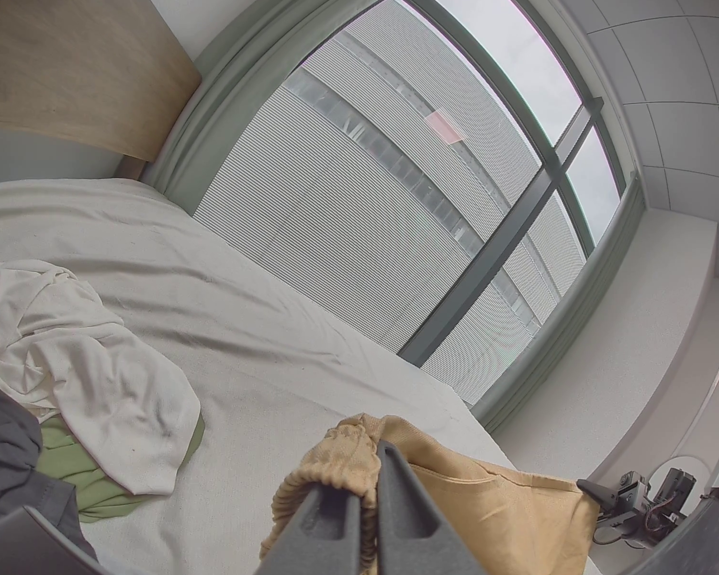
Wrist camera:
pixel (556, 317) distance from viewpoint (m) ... 1.5
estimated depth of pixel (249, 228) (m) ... 1.0
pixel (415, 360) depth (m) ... 1.3
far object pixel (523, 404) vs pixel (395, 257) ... pixel (523, 404)
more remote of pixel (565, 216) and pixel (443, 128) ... pixel (565, 216)
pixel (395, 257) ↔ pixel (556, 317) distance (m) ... 1.3
